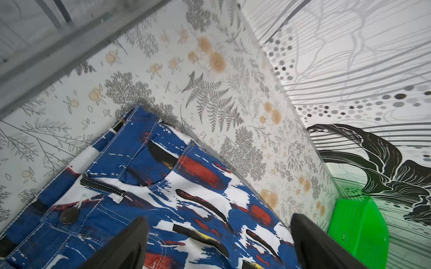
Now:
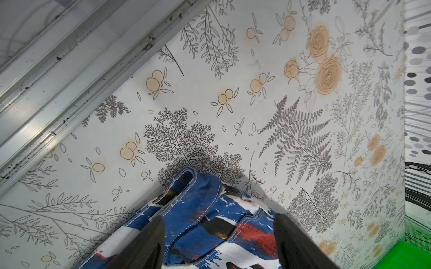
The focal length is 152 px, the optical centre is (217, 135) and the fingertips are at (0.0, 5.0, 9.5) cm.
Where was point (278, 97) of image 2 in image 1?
[189, 71]
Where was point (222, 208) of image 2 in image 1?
[161, 133]
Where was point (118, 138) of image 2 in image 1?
[88, 86]
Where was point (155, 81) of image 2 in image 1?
[111, 56]
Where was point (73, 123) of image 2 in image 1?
[60, 74]
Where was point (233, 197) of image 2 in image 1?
[168, 126]
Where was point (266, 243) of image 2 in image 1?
[207, 176]
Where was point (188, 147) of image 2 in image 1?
[135, 96]
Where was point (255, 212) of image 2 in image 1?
[188, 142]
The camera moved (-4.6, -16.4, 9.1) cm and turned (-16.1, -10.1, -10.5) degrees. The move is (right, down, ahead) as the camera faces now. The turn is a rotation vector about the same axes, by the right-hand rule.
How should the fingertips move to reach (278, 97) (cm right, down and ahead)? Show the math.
Same point in image 1: (189, 71)
Lens distortion: small, but non-square pixels can throw off triangulation
Depth: about 17.3 cm
Right of the camera: about 7.0 cm
Down from the camera: about -4.0 cm
Offset = (right, down, depth) - fingertips = (7.0, -4.0, 17.3) - (0.0, 5.0, 9.5) = (7.0, -9.0, 7.8) cm
Would the fingertips close on that exact spot? no
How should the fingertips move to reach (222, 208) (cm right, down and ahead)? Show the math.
Same point in image 1: (161, 133)
Lens distortion: small
With the camera's turn undone = (161, 133) rotated by (16.1, 10.1, 10.5) degrees = (193, 82)
Parallax in y = 82 - 208 = -126 px
Pixels from centre = 82 - 135 = -53 px
Depth = (focal length * move down - pixels from centre * move ahead) / parallax = (152 * (-16.4) - (-53) * 9.1) / (-126) = (-2492.8 - (-482.3)) / (-126) = -2010.5 / (-126) = 16.0 cm
Right of the camera: about 0.5 cm
Down from the camera: about 7.3 cm
Offset = (right, down, depth) - fingertips = (0.5, 7.3, 16.0) - (0.0, 5.0, 9.5) = (0.5, 2.3, 6.5) cm
Would the fingertips close on that exact spot? no
